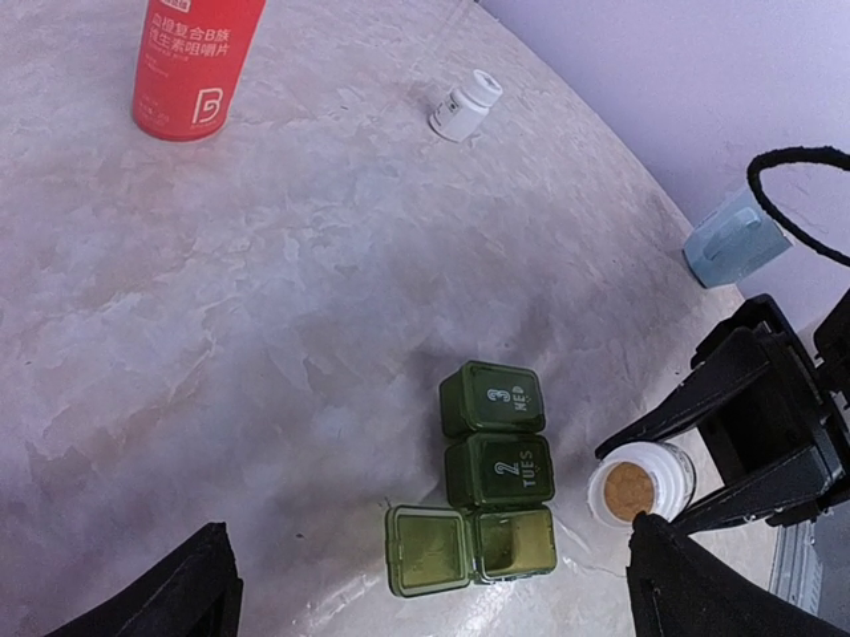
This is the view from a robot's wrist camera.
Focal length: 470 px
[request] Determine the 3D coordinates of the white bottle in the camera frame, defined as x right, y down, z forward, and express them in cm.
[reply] [2.6, -14.1, 29.4]
